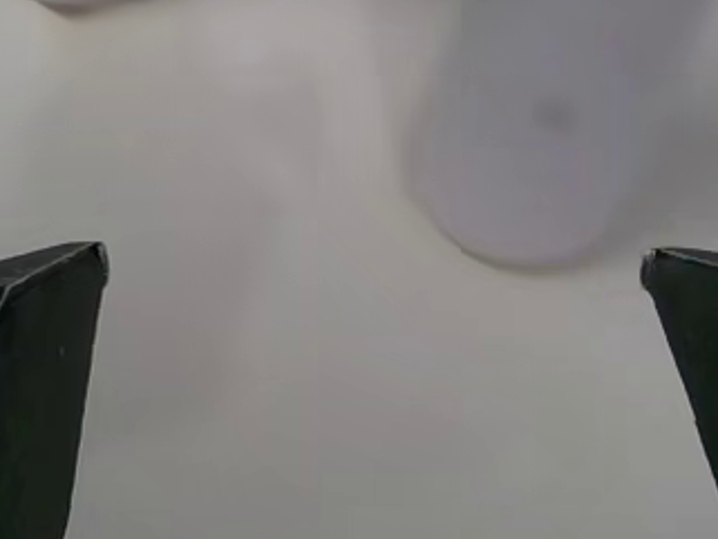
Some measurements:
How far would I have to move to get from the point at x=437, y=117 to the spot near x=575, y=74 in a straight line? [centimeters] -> 5.7
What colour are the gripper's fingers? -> Black or very dark grey
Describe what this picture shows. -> Two dark gripper fingers reach in from the left and right edges over a plain pale surface, with a smooth, rounded pale grey object at the upper right and a small part of something else at the top left edge.
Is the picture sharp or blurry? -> It is rather blurry, with soft, low-detail surfaces.
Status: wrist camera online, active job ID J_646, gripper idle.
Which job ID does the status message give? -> The active job ID is J_646.
